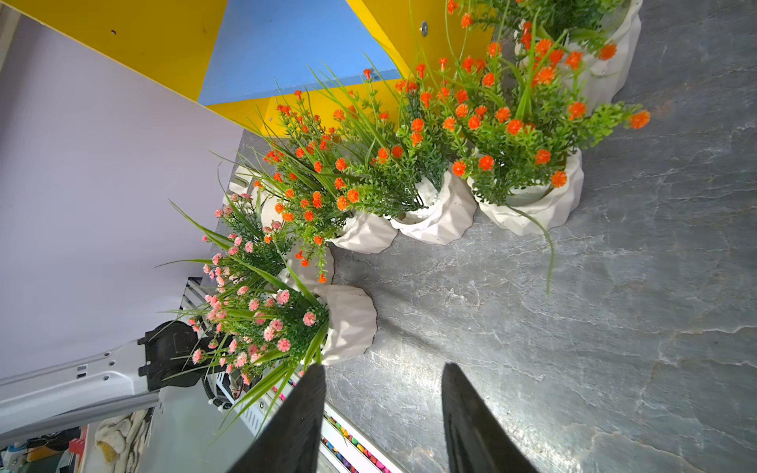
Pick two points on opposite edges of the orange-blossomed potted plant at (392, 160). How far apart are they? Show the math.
Real size: about 7.0 cm
Edge pixels: (360, 173), (446, 141)
Size in pixels = sqrt((446 - 360)^2 + (173 - 141)^2) = 92 px
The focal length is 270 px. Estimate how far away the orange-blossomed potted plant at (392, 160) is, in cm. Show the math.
Depth = focal length * real size / size in pixels = 270 * 7.0 / 92 = 20.5 cm
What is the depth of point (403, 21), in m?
0.21
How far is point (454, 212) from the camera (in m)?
0.27
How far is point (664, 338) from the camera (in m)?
0.21
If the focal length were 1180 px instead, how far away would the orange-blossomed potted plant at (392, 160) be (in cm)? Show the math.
Depth = focal length * real size / size in pixels = 1180 * 7.0 / 92 = 89.8 cm
